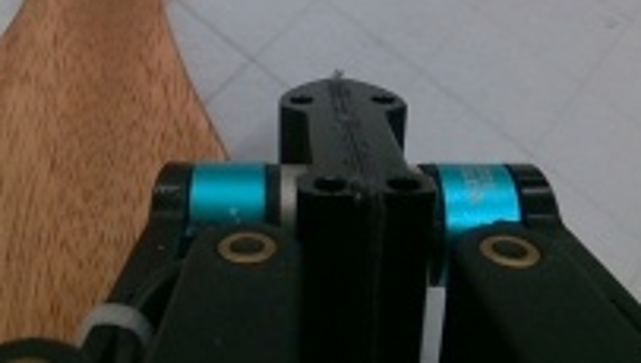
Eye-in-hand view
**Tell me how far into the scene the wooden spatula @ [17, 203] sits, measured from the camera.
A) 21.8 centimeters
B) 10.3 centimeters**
B) 10.3 centimeters

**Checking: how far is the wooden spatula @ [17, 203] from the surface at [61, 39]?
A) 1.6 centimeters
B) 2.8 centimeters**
B) 2.8 centimeters

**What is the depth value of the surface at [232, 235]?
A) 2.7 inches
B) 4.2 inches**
A) 2.7 inches

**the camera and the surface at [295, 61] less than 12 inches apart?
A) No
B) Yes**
B) Yes

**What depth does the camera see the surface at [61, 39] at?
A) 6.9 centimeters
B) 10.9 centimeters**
B) 10.9 centimeters

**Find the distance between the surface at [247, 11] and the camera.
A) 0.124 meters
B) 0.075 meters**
A) 0.124 meters

